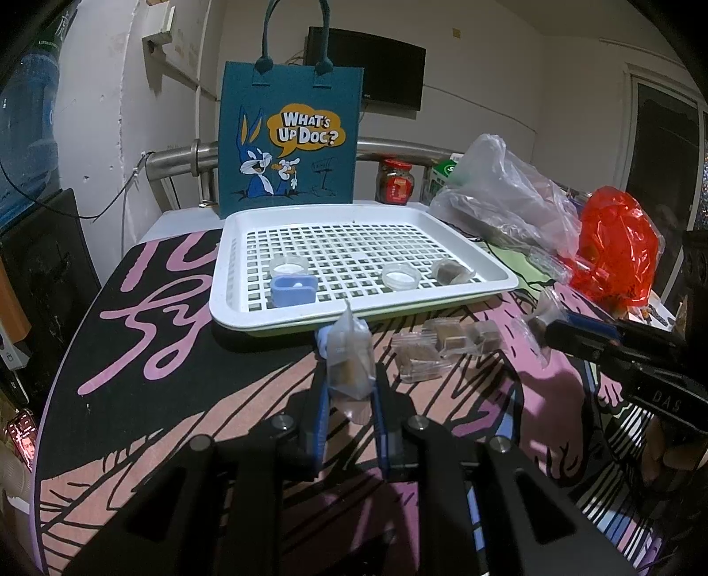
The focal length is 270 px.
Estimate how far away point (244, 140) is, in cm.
39.1
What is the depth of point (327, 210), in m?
0.401
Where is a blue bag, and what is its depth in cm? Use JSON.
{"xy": [288, 122], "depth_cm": 40.5}
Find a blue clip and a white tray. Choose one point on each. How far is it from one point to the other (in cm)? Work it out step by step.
Blue clip: pixel (288, 289), depth ~ 22.1 cm
White tray: pixel (348, 243), depth ~ 35.5 cm
Offset across the image ~ 8.1 cm
Depth offset = 35.5 - 22.1 = 13.4 cm
Total distance = sqrt(offset across the image**2 + depth offset**2) = sqrt(8.1**2 + 13.4**2) = 15.7 cm
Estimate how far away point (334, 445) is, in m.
0.147
